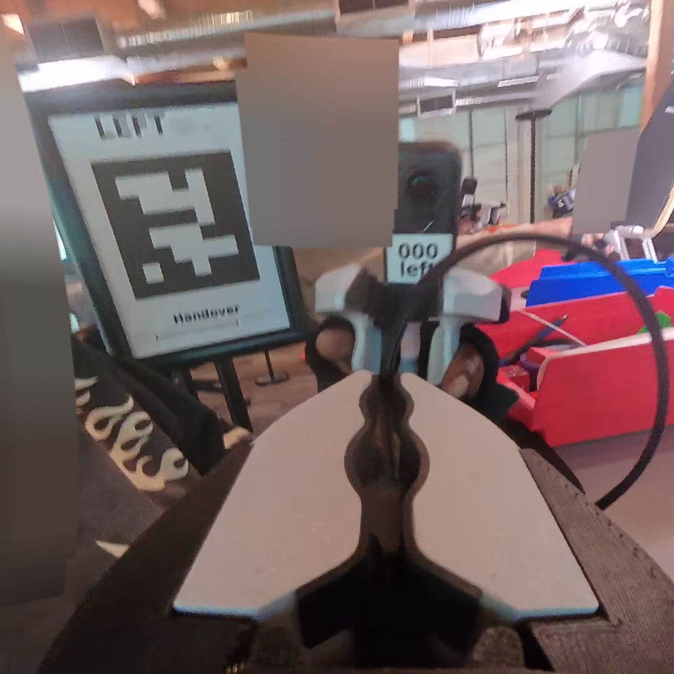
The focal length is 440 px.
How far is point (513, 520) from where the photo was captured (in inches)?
2.80

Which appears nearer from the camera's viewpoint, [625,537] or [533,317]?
[625,537]

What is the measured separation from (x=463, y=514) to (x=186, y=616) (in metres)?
0.047

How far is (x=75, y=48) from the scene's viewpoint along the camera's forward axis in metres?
4.440

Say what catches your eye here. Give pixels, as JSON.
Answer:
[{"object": "black cable", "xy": [661, 380]}]

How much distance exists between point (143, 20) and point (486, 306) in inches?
206.21

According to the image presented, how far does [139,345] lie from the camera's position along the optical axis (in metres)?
0.585

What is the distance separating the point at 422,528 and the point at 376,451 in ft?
0.175

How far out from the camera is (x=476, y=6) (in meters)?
4.218

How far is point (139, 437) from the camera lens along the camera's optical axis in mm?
346

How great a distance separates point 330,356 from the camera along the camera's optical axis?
7.41 inches

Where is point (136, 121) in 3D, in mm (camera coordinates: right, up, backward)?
(-213, 226, -557)

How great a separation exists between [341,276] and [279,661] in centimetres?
11.8

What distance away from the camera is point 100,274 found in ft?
1.862

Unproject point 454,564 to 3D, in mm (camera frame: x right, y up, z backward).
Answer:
(19, -37, -64)

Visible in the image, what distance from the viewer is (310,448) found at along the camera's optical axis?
93mm
